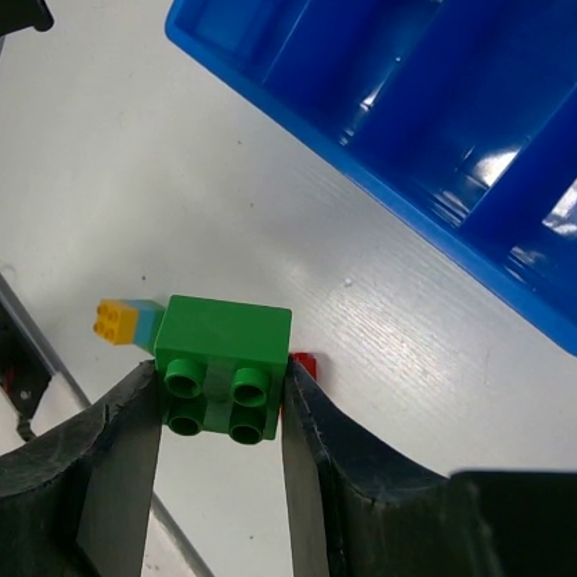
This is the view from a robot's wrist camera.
Query: If the photo were cut along a vertical line running between the green brick at (222,350) and the yellow brick at (116,318), which piece would hold the yellow brick at (116,318), the left or right one?
[A] right
[B] left
Result: B
Query: As the camera sees it, on which side, left or right, is the green brick at (222,350) free to be touched without a sideways swipe also catching the yellow brick at (116,318)?
[A] right
[B] left
Result: A
Query: Lowering the maximum range of a depth filter until one of the green brick at (222,350) or the yellow brick at (116,318) is dropped, which goes first?
[A] the green brick
[B] the yellow brick
Result: B
Query: Suppose a leash fixed at the camera lets a toy go as far as the green brick at (222,350) at most. Could the toy get to the yellow brick at (116,318)?
[A] yes
[B] no
Result: B
